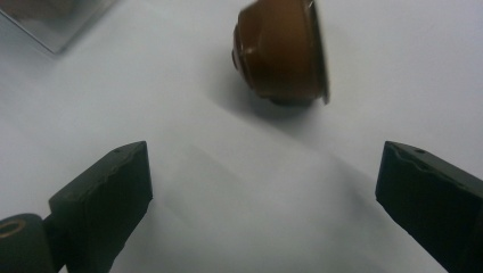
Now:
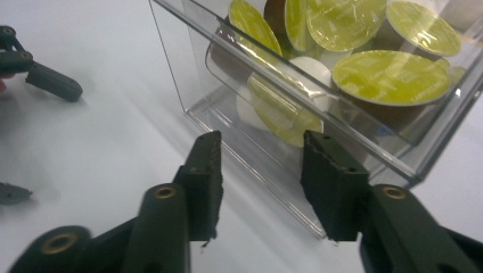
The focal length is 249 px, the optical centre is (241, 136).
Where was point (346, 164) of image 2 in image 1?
on the gripper
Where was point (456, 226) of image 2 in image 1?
out of view
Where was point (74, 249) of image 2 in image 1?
on the gripper
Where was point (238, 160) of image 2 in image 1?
out of view
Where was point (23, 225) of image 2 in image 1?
out of view
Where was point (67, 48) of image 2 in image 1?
out of view
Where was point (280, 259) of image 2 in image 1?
out of view
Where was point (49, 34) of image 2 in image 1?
out of view
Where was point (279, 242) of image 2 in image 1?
out of view
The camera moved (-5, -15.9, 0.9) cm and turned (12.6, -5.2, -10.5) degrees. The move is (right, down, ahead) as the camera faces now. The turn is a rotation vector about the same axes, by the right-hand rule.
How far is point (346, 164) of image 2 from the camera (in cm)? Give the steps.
Match in image 1: it moves with the camera, so can't triangulate
Depth by eye ≈ 7.6 cm
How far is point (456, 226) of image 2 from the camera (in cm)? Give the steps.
Match in image 1: out of view, so can't triangulate
Depth by eye ≈ 17.7 cm
